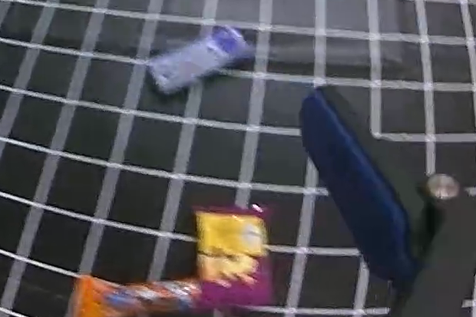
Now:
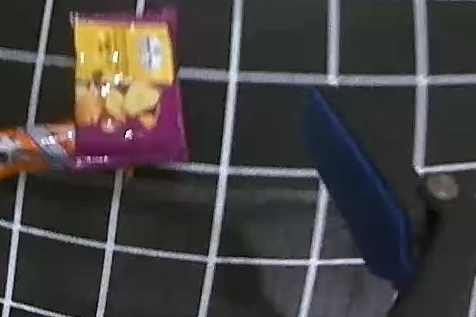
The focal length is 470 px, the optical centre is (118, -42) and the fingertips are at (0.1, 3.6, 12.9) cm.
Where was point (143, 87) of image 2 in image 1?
[246, 258]
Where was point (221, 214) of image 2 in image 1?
out of view
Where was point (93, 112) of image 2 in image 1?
[211, 273]
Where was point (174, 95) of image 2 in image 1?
[266, 263]
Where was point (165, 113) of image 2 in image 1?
[260, 274]
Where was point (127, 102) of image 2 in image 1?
[235, 267]
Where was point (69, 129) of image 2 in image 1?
[193, 283]
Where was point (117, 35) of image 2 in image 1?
[229, 223]
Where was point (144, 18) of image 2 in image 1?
[248, 212]
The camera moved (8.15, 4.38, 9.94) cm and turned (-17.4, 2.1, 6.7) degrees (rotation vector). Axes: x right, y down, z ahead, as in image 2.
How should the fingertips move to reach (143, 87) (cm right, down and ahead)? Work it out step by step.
In image 1: (246, 258)
Lens distortion: too large to triangulate
Depth ~ 20.7 cm
Right of the camera ~ 1.1 cm
Down from the camera ~ 5.9 cm
From the fingertips = (right, down, depth) - fingertips = (1.1, 5.9, 20.7) - (0.1, 3.6, 12.9) = (1.0, 2.3, 7.8) cm
Is that point where the fingertips would close? no
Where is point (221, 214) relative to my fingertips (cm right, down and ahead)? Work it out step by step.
In image 1: out of view, so can't triangulate
Depth ~ 19.8 cm
Right of the camera ~ 4.9 cm
Down from the camera ~ 12.3 cm
From the fingertips = (right, down, depth) - fingertips = (4.9, 12.3, 19.8) - (0.1, 3.6, 12.9) = (4.8, 8.7, 6.9) cm
Is that point where the fingertips would close? no
